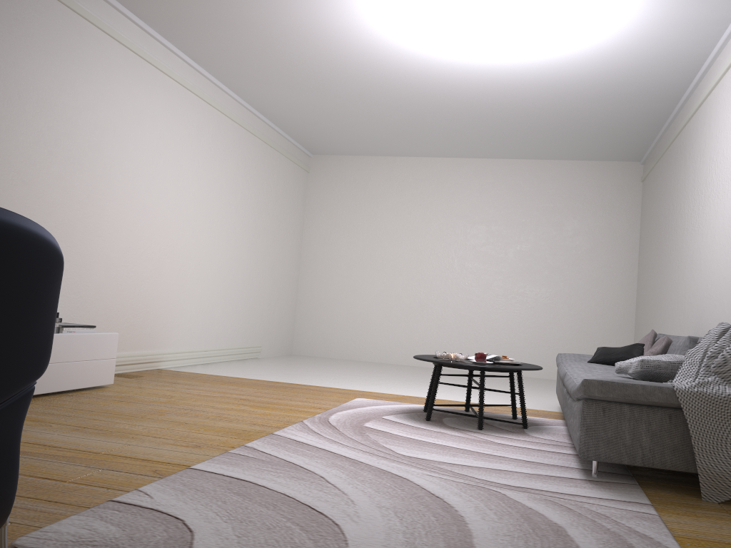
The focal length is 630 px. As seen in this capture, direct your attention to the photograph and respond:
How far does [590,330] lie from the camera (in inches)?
356

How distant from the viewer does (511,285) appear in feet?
30.7

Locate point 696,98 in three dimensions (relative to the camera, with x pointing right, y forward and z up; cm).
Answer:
(296, 613, 171)

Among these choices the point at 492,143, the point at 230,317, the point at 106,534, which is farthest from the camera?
the point at 492,143

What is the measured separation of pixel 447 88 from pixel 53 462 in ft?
17.7

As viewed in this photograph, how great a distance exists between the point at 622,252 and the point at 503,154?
86.8 inches

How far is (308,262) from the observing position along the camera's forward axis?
10.1 m

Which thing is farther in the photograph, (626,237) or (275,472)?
(626,237)

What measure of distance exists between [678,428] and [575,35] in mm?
3619

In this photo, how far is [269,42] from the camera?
19.6 feet

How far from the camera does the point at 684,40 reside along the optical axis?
5275 mm

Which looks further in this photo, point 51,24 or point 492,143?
point 492,143

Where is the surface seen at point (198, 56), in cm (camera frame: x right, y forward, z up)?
(-196, 644, 223)

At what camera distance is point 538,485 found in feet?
9.42

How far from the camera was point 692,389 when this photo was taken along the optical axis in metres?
2.97

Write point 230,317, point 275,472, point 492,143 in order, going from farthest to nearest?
1. point 492,143
2. point 230,317
3. point 275,472

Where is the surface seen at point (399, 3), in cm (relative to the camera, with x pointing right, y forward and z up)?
(7, 504, 216)

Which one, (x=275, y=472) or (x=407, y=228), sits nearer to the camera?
(x=275, y=472)

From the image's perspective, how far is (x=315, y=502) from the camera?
92.8 inches

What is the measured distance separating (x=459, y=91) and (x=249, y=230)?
128 inches

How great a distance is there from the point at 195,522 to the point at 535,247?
7867mm

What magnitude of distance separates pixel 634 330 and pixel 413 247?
3403 millimetres

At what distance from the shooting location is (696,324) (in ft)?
18.3
